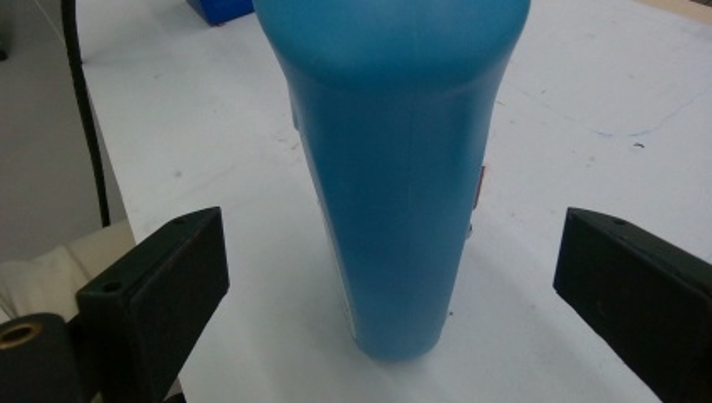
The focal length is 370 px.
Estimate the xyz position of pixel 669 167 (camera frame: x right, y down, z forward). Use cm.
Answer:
(20.2, -2.2, 23.4)

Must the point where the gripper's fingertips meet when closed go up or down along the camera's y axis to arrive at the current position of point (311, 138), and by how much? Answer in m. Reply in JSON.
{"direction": "up", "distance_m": 0.020}

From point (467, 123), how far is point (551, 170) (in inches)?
7.97

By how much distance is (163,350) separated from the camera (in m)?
0.066

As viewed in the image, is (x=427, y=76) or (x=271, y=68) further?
(x=271, y=68)

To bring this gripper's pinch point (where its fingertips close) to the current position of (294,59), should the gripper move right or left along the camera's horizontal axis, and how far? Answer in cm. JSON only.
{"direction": "left", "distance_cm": 1.9}

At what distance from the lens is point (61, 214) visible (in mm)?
1188

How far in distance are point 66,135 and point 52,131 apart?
7.3 centimetres

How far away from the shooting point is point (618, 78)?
296mm

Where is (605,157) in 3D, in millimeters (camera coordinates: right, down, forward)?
(168, -30, 244)

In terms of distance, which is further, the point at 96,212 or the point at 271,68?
the point at 96,212

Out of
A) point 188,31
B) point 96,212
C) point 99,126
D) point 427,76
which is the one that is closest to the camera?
point 427,76

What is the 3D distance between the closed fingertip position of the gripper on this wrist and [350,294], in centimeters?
3.5

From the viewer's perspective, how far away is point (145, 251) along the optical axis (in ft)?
0.232

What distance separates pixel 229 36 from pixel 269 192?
0.775 ft

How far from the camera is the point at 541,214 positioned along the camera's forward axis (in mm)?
219

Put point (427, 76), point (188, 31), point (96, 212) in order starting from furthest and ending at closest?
point (96, 212) > point (188, 31) > point (427, 76)

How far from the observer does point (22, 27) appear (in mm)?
2089

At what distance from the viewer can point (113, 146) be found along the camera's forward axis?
0.293 m

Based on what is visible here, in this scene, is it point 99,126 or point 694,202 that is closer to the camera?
point 694,202

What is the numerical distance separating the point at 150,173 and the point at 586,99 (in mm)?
338

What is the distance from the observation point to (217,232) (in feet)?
0.289

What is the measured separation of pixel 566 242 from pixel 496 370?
4.03 inches

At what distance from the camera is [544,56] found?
323 mm

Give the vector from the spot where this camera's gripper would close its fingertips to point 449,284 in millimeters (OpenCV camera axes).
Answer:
(24, 22, 14)

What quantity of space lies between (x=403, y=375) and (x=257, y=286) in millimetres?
92

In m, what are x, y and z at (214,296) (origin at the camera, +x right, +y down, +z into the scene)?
(-0.033, 0.023, 0.086)
